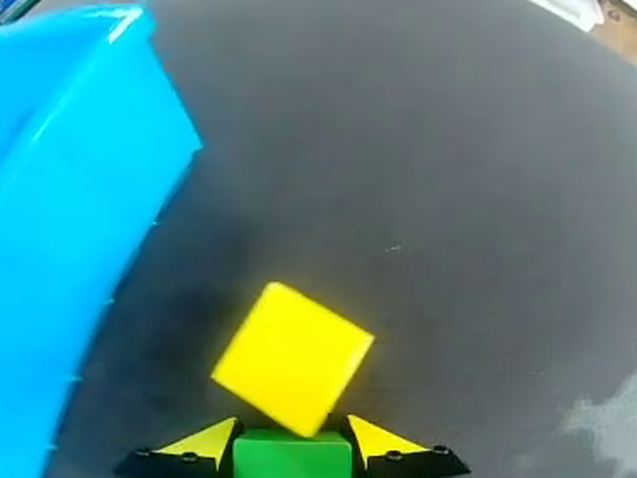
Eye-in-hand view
Measured from the camera, the spot at <151, 349> is 11.3 cm away.
A straight line from the spot at <227, 303> to the spot at <24, 391> would be 8.1 cm long.
The distance between the lens and the yellow cube located at <294, 357> is 8.2 cm.
The camera depth at the spot at <24, 391> is 8.3 cm.
In camera coordinates, the spot at <142, 11> has a depth of 8.0 cm.
